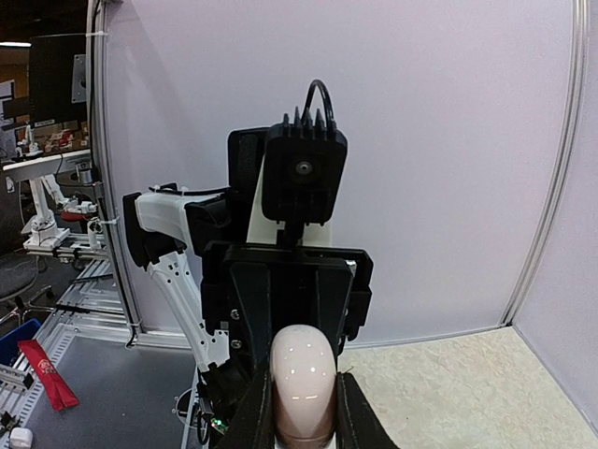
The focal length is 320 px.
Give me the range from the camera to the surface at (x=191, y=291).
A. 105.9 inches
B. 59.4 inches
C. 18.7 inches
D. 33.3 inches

C

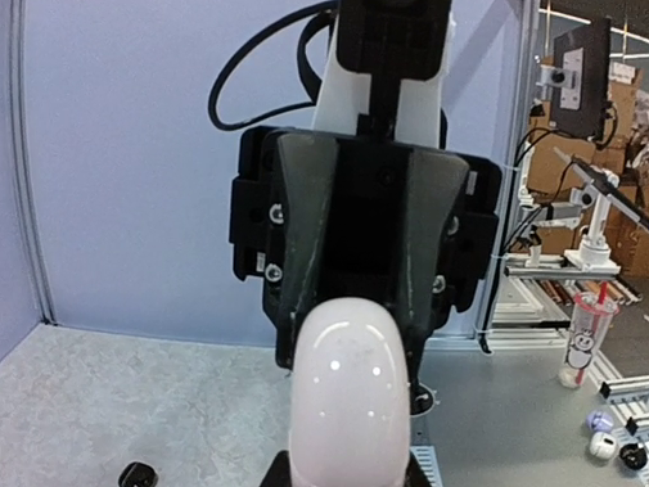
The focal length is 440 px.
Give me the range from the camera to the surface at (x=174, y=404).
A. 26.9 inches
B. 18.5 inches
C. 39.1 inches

A

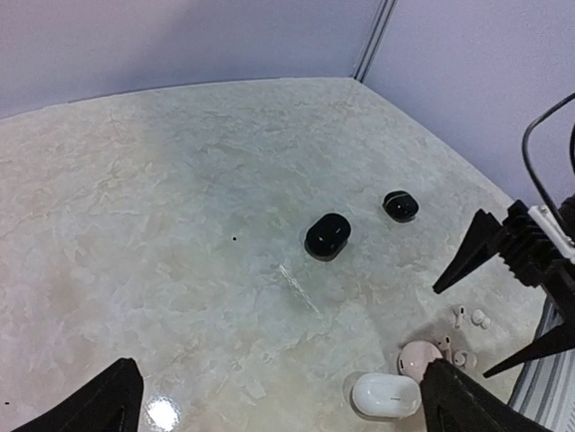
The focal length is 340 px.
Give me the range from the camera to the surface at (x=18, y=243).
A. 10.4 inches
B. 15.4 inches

A

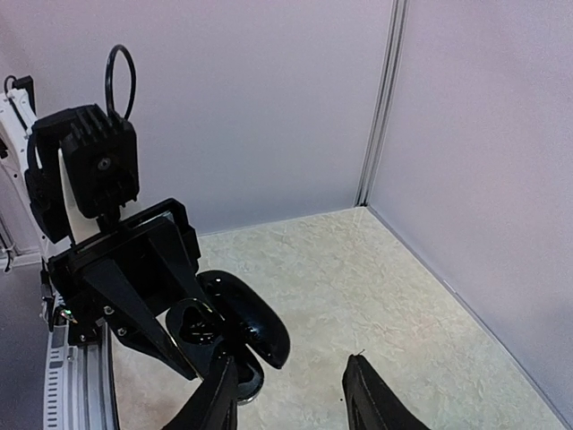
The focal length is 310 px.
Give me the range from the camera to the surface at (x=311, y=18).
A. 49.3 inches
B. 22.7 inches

B

